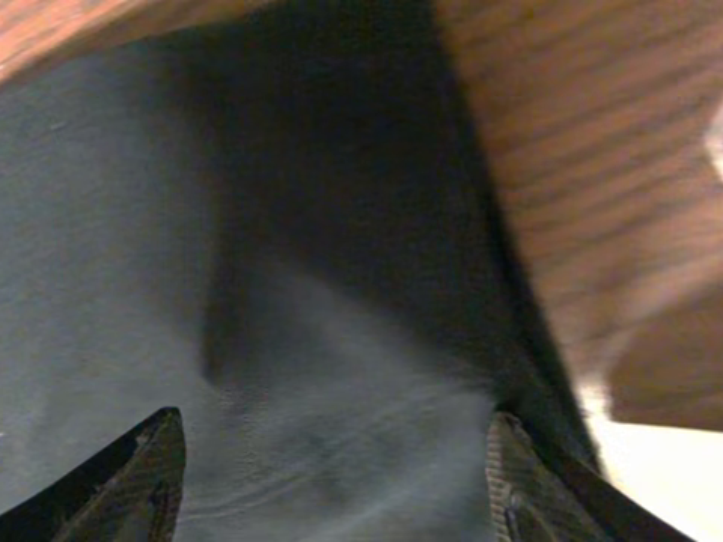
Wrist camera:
Specify the displacement of the fingertips to the black cloth near (309, 301), resolved along the gripper's left-right, up-down and forward-back axes. It needs 0.2 in left, 1.0 in up and 0.5 in forward.
